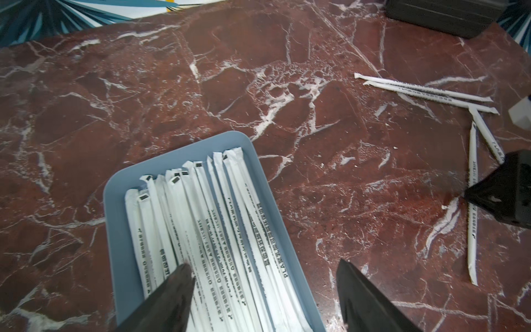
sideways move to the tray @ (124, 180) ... left 7.0 in
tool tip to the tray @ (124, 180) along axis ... 5.5 in
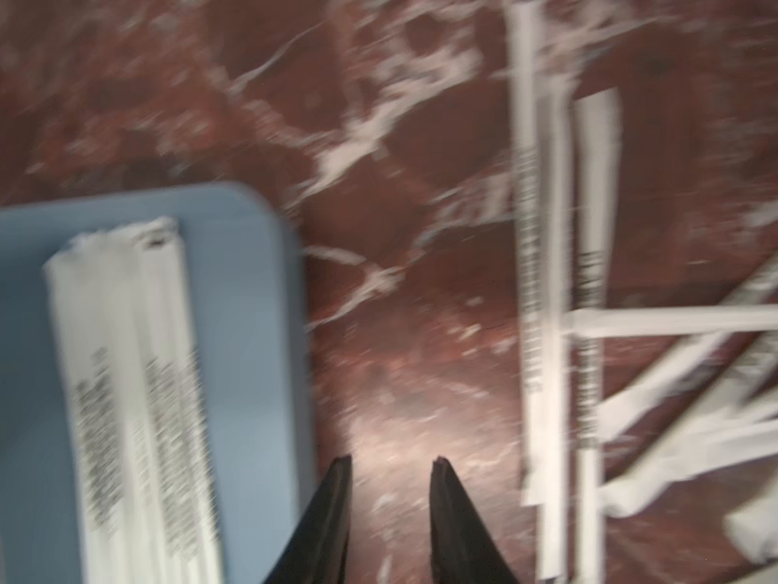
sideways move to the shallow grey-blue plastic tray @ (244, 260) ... left 3.4 in
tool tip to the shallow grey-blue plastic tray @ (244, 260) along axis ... 4.6 in
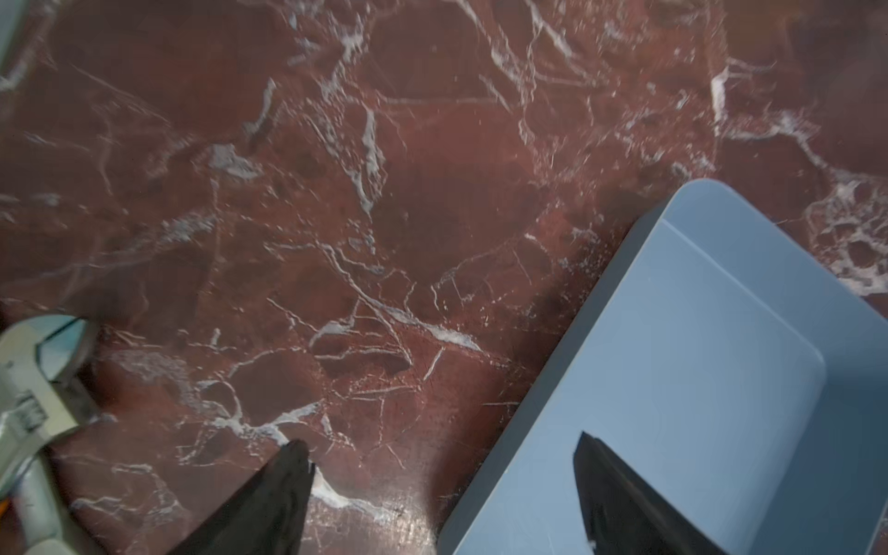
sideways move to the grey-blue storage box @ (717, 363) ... right 7.0 in
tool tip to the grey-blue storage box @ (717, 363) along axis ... 3.7 in
